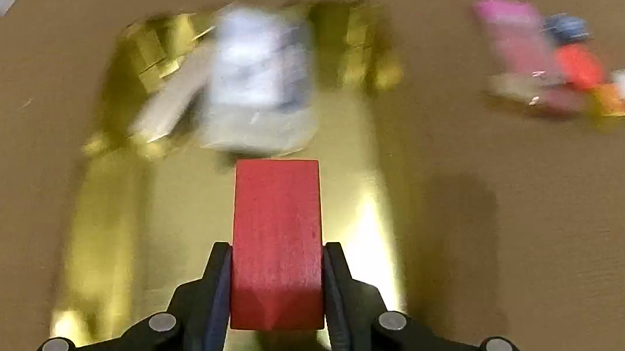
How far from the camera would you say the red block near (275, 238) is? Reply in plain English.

I'd say 0.110 m.

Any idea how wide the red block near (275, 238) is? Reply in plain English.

roughly 0.028 m

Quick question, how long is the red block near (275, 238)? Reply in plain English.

Best guess, 0.054 m.

